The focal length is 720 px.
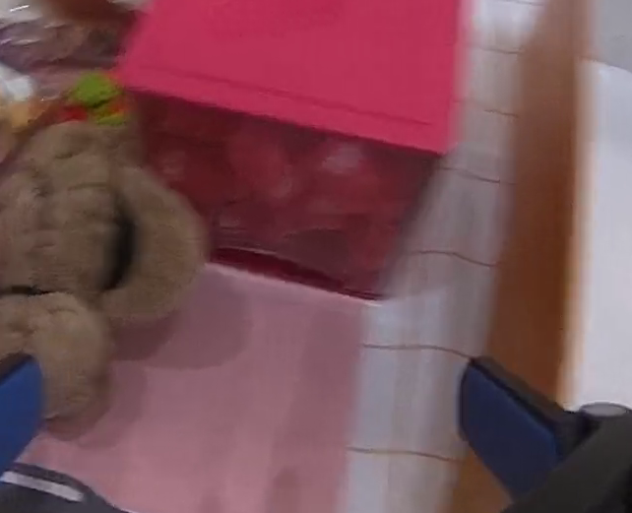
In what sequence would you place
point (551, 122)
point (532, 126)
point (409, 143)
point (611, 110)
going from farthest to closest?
point (611, 110), point (532, 126), point (551, 122), point (409, 143)

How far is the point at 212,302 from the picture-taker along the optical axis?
1.082 feet

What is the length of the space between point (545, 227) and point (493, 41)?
0.190 m

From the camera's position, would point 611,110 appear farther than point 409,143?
Yes

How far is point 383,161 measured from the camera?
0.846ft

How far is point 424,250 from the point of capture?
0.351 meters

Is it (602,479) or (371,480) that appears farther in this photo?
(371,480)

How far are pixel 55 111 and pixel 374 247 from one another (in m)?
0.183

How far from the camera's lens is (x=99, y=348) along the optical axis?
0.858ft

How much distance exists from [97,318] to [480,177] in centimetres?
20.8

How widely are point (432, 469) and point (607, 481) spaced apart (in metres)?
0.240

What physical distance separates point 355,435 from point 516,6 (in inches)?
11.37

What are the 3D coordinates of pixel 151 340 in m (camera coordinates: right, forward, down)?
(-0.072, 0.319, 0.037)

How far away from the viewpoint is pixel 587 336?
337mm

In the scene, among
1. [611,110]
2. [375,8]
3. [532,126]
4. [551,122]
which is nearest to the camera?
[375,8]

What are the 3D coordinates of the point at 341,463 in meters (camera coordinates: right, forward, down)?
(0.011, 0.301, 0.087)

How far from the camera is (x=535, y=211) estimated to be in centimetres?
29.8

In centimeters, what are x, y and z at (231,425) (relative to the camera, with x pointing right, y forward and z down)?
(-3.5, 30.5, 7.2)

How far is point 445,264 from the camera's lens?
34.8cm

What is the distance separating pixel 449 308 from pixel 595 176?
118mm

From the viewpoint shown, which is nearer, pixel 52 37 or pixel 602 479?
pixel 602 479

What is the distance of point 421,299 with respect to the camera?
1.112 ft

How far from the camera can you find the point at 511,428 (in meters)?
0.112
